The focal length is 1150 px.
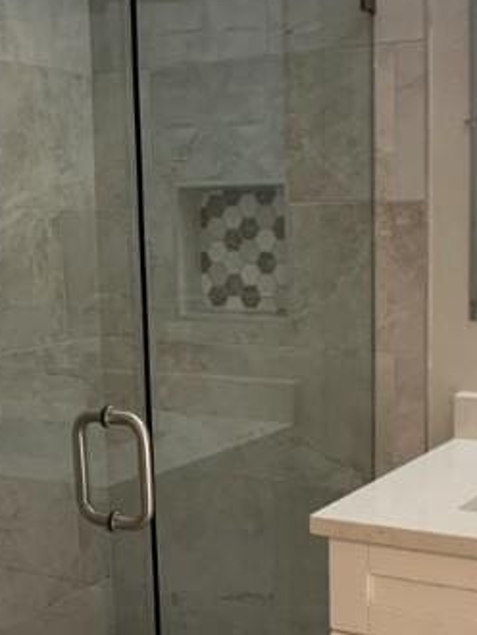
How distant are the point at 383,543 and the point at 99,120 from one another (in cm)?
102

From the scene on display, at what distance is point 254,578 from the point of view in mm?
2447

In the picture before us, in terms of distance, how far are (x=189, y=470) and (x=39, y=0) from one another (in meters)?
0.97

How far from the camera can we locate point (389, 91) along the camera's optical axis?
2.40 meters

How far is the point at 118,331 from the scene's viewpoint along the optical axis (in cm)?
218

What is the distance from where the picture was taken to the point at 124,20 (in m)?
2.17

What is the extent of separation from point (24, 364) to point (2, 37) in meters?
0.64

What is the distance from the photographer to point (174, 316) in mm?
2195

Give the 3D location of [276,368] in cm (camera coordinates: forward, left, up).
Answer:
(245, -8, -11)

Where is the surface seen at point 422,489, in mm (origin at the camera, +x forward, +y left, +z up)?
(1938, -315, -295)

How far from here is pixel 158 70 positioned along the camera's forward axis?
216cm

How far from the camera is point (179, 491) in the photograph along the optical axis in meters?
2.22

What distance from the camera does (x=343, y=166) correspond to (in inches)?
96.1

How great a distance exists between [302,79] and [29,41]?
1.81 feet

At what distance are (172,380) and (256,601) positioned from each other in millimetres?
590

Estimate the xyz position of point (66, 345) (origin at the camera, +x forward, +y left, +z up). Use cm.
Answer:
(230, 34, -6)

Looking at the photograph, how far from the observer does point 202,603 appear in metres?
2.31

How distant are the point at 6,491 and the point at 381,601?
896 mm
